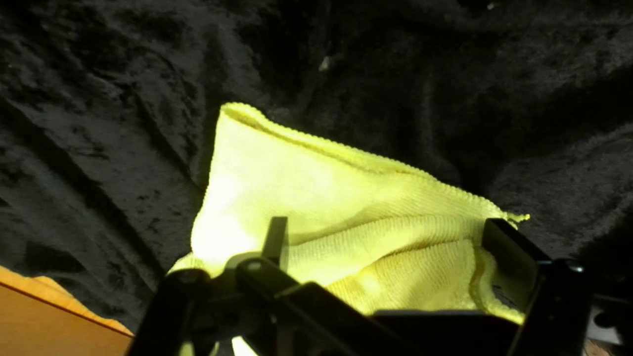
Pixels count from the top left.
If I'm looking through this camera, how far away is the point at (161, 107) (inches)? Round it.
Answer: 7 in.
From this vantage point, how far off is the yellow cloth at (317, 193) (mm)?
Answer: 166 mm.
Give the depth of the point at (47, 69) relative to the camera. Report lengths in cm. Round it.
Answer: 15 cm.
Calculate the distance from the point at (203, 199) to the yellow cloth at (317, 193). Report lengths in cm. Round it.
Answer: 7 cm.
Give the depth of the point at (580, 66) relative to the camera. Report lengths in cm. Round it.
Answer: 14 cm.
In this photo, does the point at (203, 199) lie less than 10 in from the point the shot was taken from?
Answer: Yep.
